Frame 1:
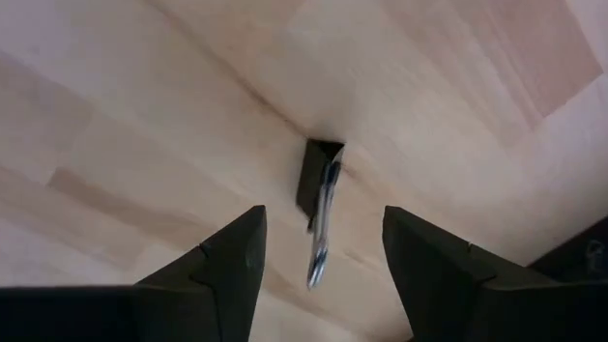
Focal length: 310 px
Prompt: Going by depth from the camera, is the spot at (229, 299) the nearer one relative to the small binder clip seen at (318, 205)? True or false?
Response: True

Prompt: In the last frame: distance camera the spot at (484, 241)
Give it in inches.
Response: 6.7

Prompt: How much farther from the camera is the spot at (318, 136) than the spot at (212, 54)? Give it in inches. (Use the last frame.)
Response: 0.8

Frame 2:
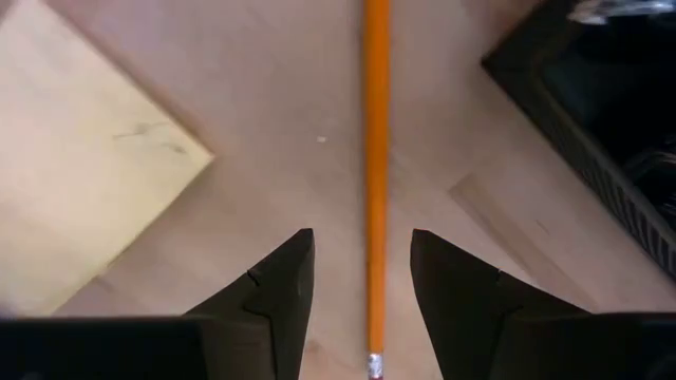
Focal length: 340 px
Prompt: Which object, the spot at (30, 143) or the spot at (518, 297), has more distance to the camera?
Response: spot at (30, 143)

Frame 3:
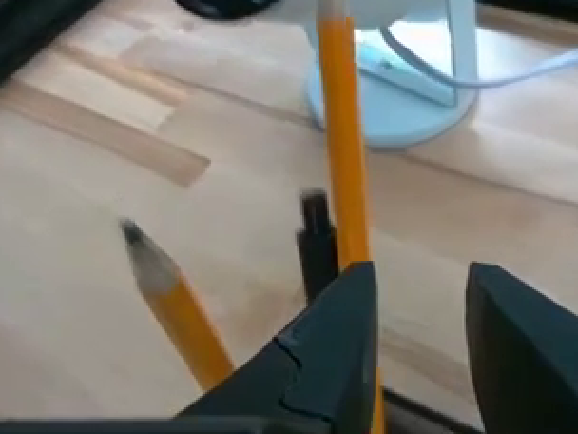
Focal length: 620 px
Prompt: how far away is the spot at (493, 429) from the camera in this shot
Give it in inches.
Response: 3.5

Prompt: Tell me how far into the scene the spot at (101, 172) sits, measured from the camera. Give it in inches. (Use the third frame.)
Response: 15.4

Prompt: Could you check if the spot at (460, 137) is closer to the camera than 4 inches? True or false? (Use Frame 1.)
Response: False

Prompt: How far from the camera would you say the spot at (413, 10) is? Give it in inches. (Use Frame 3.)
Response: 10.9

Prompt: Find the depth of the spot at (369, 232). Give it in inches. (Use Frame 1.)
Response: 6.2

